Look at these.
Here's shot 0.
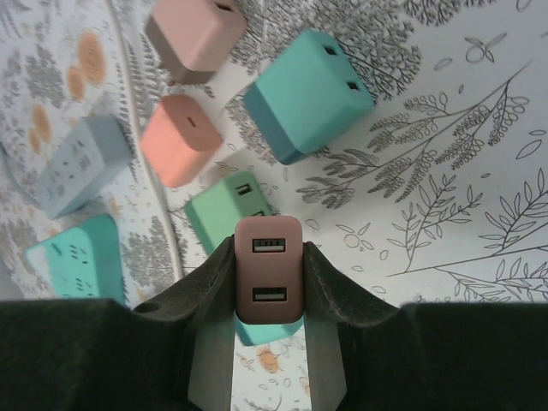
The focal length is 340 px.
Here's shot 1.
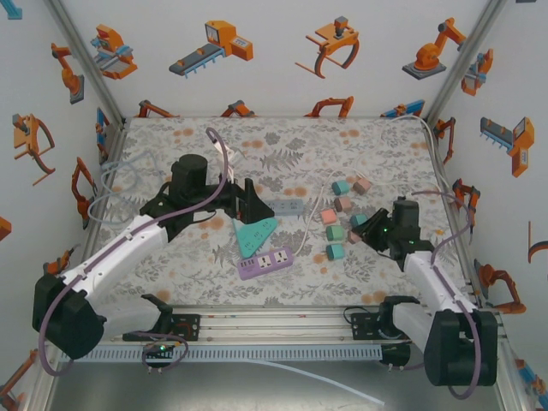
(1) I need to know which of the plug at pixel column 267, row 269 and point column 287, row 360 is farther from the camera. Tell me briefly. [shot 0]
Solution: That's point column 287, row 360.
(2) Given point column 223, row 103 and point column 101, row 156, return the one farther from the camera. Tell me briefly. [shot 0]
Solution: Point column 101, row 156 lies farther out.
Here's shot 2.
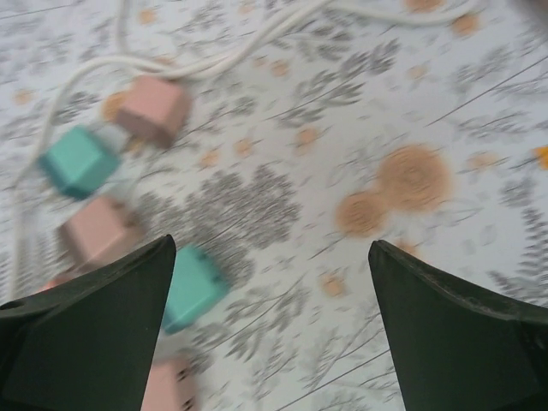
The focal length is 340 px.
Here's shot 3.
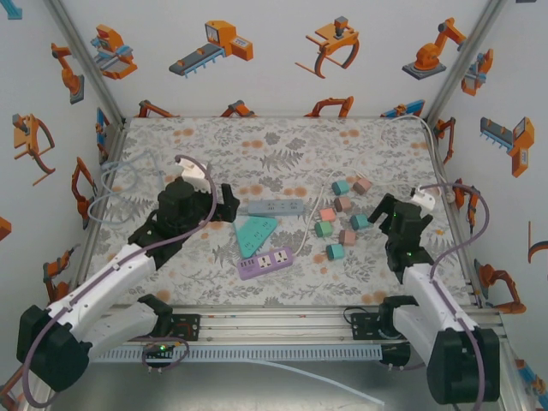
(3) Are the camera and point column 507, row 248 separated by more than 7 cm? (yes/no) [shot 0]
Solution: Yes
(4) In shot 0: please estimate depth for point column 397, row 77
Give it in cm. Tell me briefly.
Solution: It's about 14.0 cm away.
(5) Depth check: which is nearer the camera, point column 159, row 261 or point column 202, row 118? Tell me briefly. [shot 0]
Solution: Point column 202, row 118 is nearer.
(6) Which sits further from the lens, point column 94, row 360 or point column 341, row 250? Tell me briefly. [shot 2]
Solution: Point column 341, row 250 is the farther one.
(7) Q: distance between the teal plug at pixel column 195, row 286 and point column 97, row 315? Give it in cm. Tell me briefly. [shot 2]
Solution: My estimate is 12.7 cm.
